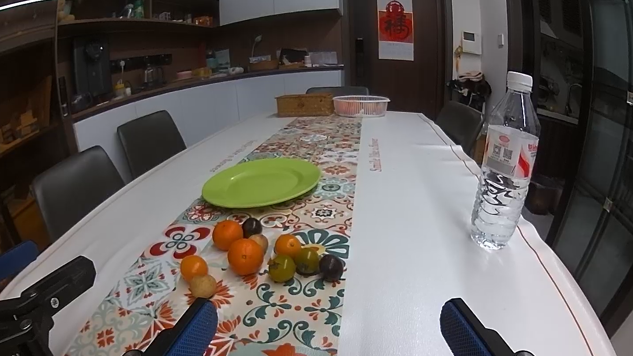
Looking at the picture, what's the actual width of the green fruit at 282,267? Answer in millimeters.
28 millimetres
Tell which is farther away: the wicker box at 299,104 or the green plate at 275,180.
The wicker box
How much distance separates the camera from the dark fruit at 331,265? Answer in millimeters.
277 millimetres
